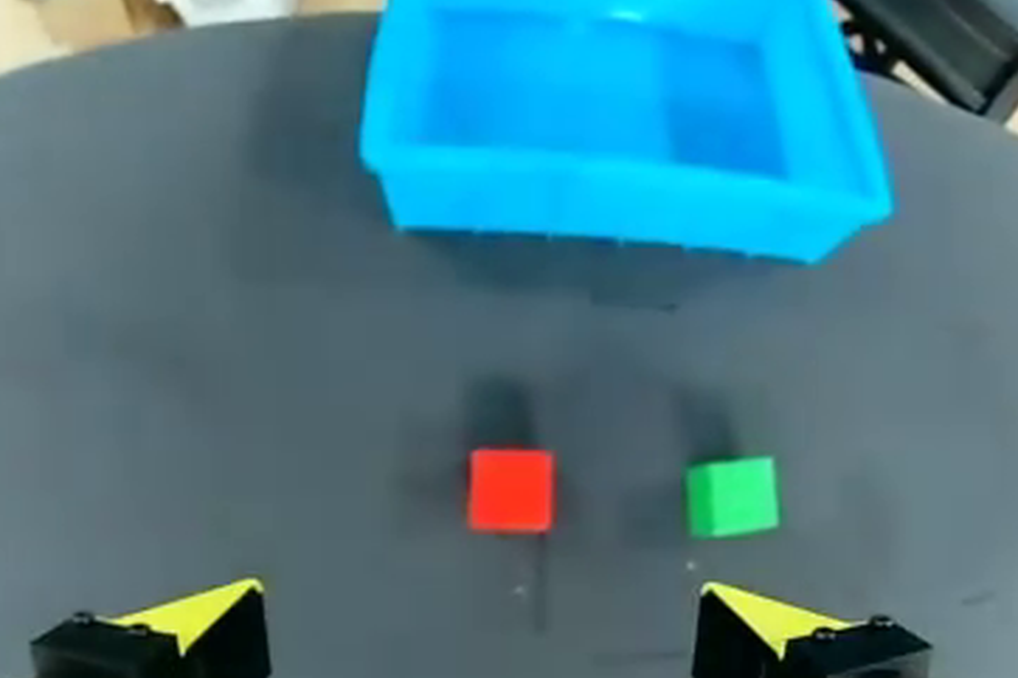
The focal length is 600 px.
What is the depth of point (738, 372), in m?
0.266
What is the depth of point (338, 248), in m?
0.275
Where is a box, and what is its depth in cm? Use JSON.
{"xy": [622, 206], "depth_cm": 24.1}
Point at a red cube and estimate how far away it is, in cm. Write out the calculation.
Position in the image: (507, 490)
Edges: (468, 492), (555, 492)
Span in pixels = 555 − 468 = 87 px
True span ≈ 3.4 cm
Depth = focal length × true span / span in pixels = 600 × 3.4 / 87 = 23.4 cm
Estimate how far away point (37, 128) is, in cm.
29.1
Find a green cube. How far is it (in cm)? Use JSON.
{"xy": [735, 496], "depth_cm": 22.6}
